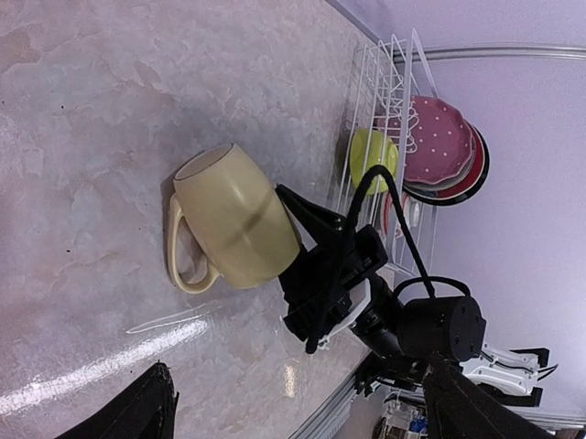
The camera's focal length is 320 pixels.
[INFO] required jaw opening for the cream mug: 0.101m
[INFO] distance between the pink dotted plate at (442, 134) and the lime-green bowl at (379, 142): 0.203m
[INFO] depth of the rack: 0.680m
